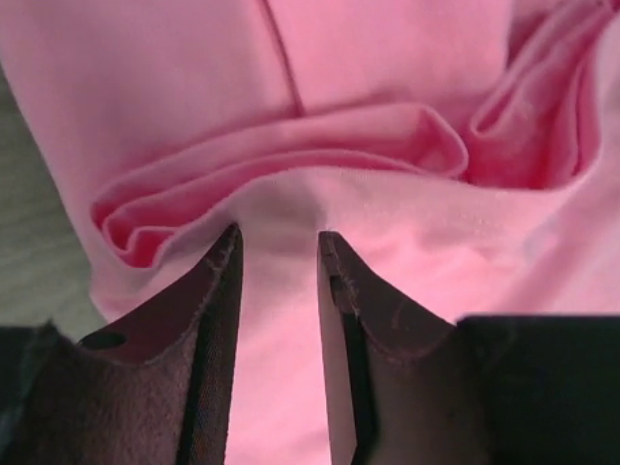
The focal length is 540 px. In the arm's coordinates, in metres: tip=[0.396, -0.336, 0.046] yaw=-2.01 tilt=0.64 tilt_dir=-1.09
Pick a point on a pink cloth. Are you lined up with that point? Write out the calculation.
Pink cloth: pixel (400, 46)
Going straight down, the gripper lands at: (278, 233)
Gap right in the picture ≈ 0.041 m
Gap up in the picture ≈ 0.049 m
Picture right, in the arm's axes = (cos(yaw), sin(yaw)) = (cos(-2.01), sin(-2.01)) = (-0.425, -0.905)
Picture up, in the arm's axes = (-sin(yaw), cos(yaw)) = (0.905, -0.425)
Move = gap right × picture right + gap up × picture up = 0.041 × (-0.425, -0.905) + 0.049 × (0.905, -0.425) = (0.027, -0.058) m
New position = tip + move = (0.396, -0.336) + (0.027, -0.058) = (0.423, -0.394) m
Length of the move = √(0.027² + (-0.058)²) = 0.064 m
Lined up (within 0.02 m)? 0.064 ≥ 0.02, so no
